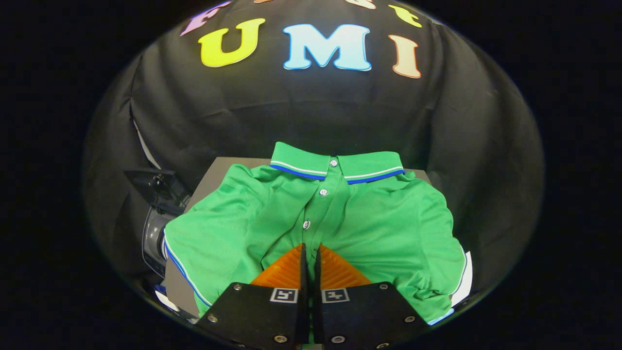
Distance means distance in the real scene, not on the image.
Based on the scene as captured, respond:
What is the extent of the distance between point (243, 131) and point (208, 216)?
0.647 m

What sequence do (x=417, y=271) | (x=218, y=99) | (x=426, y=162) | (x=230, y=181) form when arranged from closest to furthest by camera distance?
(x=417, y=271) < (x=230, y=181) < (x=218, y=99) < (x=426, y=162)

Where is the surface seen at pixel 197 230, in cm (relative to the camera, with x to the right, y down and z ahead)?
(-14.0, 6.7, 14.3)

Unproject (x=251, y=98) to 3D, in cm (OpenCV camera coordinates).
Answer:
(-27.4, -41.7, 56.8)

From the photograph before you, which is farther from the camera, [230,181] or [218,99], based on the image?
[218,99]

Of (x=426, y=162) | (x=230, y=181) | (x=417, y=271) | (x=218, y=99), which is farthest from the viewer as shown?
(x=426, y=162)

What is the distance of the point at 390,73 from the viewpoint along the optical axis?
473 mm

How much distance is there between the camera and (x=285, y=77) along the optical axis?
0.514 meters

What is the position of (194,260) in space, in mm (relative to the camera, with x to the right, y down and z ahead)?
(-131, 99, 114)

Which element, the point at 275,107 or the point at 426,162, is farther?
the point at 426,162

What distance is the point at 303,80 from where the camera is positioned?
52.9cm

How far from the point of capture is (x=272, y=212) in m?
0.170

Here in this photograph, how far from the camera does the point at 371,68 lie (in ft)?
1.528

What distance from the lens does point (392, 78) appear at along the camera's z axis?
490 mm

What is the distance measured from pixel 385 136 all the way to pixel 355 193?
684 millimetres

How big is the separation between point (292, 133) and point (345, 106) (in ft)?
0.923

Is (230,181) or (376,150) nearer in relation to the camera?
(230,181)

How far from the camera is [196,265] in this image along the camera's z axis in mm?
110

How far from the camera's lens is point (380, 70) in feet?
1.541

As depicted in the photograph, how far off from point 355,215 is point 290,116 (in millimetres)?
630

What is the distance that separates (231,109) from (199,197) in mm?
596

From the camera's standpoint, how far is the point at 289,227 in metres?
0.159

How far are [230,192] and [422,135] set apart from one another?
0.924 m
